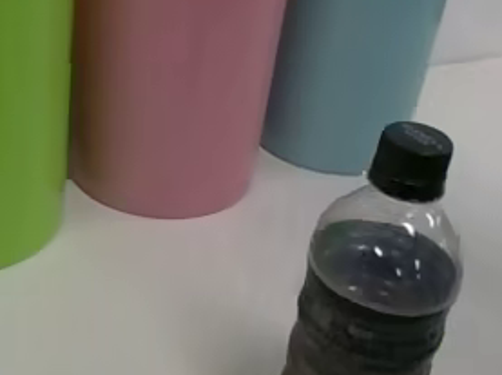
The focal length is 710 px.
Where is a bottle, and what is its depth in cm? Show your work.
Location: (368, 325)
Edges: (299, 291), (444, 324)
Apparent size = √((444 − 299)² + (324 − 291)²) = 149 px
True size ≈ 6.5 cm
Depth = focal length × true size ÷ apparent size = 710 × 6.5 ÷ 149 = 31.0 cm
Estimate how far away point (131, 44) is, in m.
0.470
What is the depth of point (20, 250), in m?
0.463
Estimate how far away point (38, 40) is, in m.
0.406
